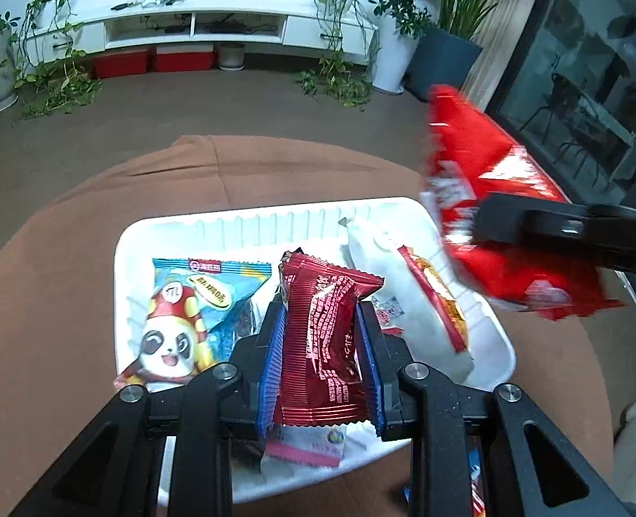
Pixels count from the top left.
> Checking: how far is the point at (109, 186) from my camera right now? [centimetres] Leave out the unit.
26.0
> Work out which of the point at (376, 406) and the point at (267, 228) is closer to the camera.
point at (376, 406)
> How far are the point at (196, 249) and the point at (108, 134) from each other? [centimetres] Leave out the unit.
120.7
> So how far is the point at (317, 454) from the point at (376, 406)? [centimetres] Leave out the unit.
10.6
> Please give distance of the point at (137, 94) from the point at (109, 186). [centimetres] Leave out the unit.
138.6
